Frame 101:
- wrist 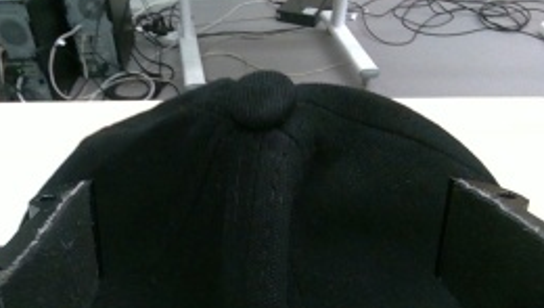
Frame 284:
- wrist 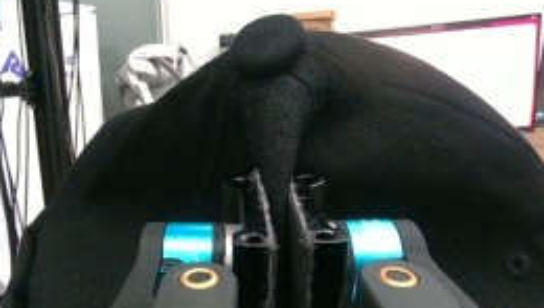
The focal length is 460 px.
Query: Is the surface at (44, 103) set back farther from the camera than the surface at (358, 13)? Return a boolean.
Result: False
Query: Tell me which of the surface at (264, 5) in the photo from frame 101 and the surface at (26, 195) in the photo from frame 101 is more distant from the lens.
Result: The surface at (264, 5) in the photo from frame 101.
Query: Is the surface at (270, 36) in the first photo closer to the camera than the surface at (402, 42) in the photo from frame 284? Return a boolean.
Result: False
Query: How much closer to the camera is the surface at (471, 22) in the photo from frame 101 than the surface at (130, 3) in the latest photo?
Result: 0.99 m.
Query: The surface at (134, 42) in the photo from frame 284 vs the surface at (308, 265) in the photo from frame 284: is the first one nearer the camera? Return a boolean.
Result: False
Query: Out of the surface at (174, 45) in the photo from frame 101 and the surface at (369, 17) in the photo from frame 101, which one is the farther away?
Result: The surface at (369, 17) in the photo from frame 101.
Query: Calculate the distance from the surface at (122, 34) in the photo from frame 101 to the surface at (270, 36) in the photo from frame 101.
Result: ~0.63 m.
